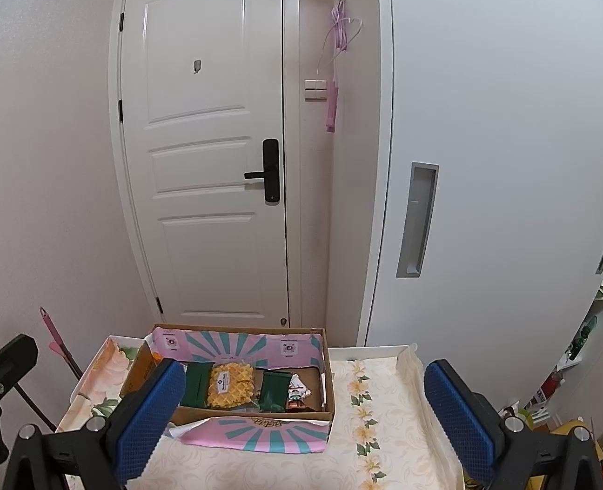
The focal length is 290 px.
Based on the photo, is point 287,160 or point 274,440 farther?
point 287,160

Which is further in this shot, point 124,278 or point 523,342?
point 124,278

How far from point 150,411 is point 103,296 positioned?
4.287 feet

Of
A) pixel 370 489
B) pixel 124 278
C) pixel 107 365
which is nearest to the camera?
pixel 370 489

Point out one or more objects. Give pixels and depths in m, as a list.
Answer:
- white cupboard (512, 173): 0.391 m

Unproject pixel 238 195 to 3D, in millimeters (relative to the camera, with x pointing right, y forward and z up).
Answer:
(-274, 1221, 221)

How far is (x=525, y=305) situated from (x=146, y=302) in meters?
1.69

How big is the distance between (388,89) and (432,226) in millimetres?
228

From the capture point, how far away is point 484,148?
1.234 ft

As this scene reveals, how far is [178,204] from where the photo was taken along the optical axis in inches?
48.60

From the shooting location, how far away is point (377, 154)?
39.2cm

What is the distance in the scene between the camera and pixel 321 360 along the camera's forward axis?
44.2cm

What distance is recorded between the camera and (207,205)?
4.071 ft

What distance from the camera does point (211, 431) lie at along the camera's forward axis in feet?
1.07

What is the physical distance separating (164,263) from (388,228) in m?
1.26

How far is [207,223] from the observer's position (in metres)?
1.27

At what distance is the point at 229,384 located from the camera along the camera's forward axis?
0.39 meters

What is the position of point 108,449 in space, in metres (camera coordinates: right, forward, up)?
(-0.054, 0.050, -0.054)
